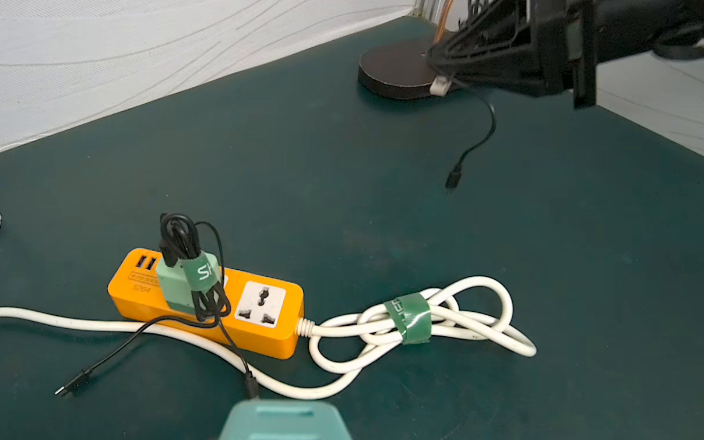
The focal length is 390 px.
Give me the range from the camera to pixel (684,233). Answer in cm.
43.7 cm

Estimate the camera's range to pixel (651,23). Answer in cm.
24.3 cm

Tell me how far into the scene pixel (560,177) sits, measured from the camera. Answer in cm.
47.8 cm

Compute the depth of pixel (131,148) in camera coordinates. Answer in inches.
17.5 in

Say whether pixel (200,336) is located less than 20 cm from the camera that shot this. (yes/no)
No

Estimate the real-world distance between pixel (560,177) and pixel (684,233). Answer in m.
0.113 m

